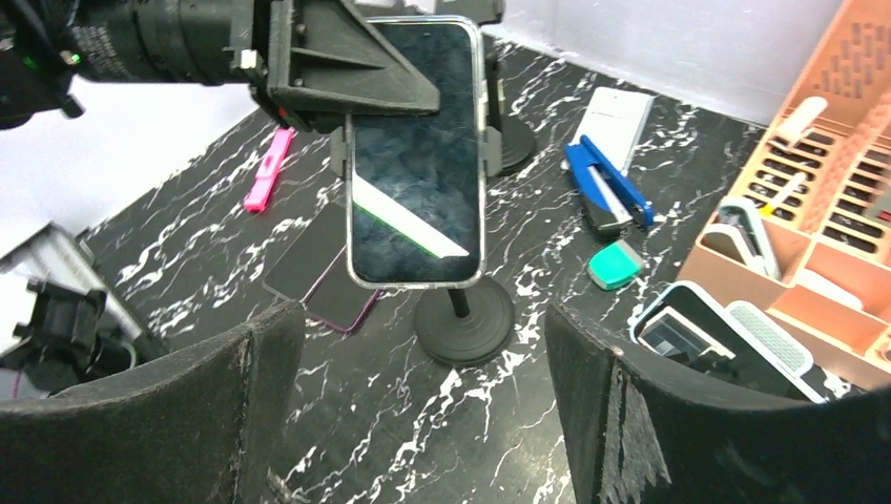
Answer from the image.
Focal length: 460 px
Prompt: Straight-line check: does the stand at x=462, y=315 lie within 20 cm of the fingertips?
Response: no

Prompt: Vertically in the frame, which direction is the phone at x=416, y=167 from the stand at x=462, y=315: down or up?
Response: up

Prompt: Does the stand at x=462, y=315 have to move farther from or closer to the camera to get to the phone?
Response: closer

